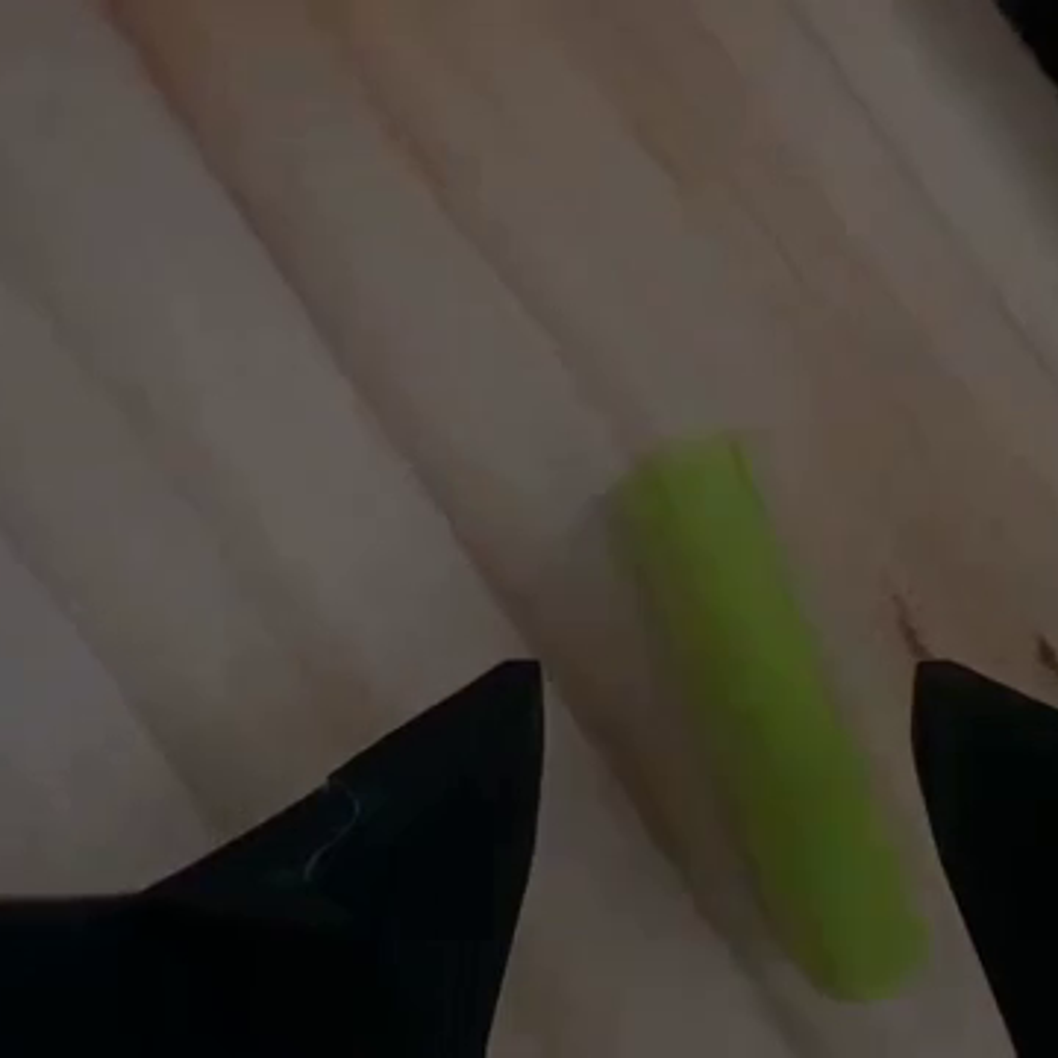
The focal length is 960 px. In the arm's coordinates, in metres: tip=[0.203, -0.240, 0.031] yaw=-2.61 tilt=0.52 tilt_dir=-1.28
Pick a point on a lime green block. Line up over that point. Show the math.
Lime green block: pixel (689, 509)
Where the gripper would land: (672, 689)
Gap right in the image: about 0.000 m
Gap up in the image: about 0.026 m
Image right, in the arm's axes = (cos(yaw), sin(yaw)) = (cos(-2.61), sin(-2.61)) = (-0.862, -0.507)
Image up, in the arm's axes = (-sin(yaw), cos(yaw)) = (0.507, -0.862)
Move = gap right * image right + gap up * image up = 0.000 * (-0.862, -0.507) + 0.026 * (0.507, -0.862) = (0.013, -0.022) m
Goal = tip + move = (0.203, -0.240) + (0.013, -0.022) = (0.216, -0.262) m
Distance to move = sqrt(0.013^2 + (-0.022)^2) = 0.026 m
Lined up before the move (within 0.02 m)? 0.026 >= 0.02, so no
